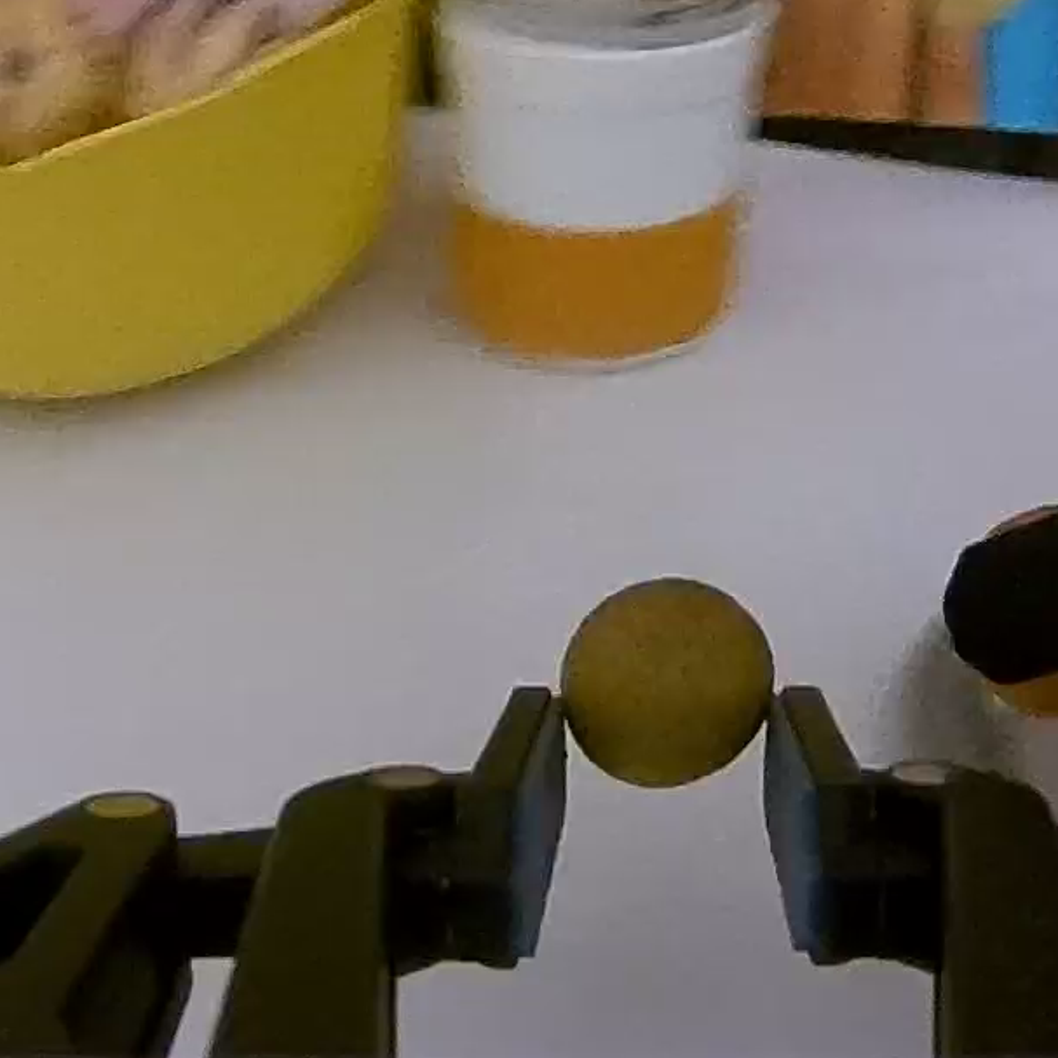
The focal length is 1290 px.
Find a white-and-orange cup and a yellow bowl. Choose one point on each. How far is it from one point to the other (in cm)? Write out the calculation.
White-and-orange cup: pixel (598, 77), depth ~ 29.2 cm
Yellow bowl: pixel (162, 243), depth ~ 27.2 cm
Gap in the image plane ~ 10.5 cm
Depth gap = 29.2 - 27.2 = 2.0 cm
Distance = sqrt(gap in the image plane**2 + depth gap**2) = sqrt(10.5**2 + 2.0**2) = 10.7 cm
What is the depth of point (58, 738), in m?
0.233
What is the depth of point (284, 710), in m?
0.245
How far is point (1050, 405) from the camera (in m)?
0.342
